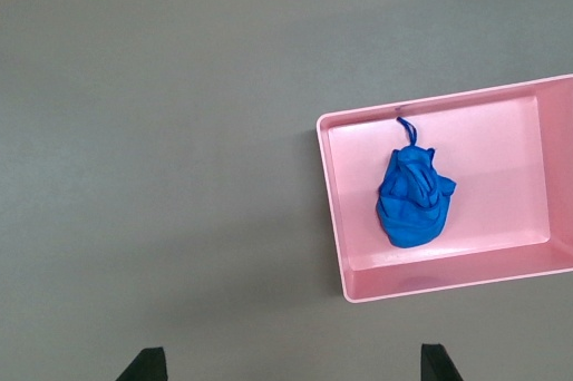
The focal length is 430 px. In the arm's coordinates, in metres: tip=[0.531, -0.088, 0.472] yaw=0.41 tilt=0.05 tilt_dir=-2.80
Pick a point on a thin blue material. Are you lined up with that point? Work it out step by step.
Thin blue material: pixel (415, 194)
Where the gripper would land: (327, 210)
Offset right in the picture ~ 0.117 m
Offset up in the picture ~ 0.013 m
Picture right, in the arm's axes = (cos(yaw), sin(yaw)) = (cos(0.41), sin(0.41)) = (0.917, 0.399)
Picture up, in the arm's axes = (-sin(yaw), cos(yaw)) = (-0.399, 0.917)
Move = offset right * picture right + offset up * picture up = 0.117 * (0.917, 0.399) + 0.013 * (-0.399, 0.917) = (0.102, 0.059) m
New position = tip + move = (0.531, -0.088) + (0.102, 0.059) = (0.633, -0.029) m
Distance to move = sqrt(0.102**2 + 0.059**2) = 0.118 m
Lined up (within 0.02 m)? 0.118 >= 0.02, so no
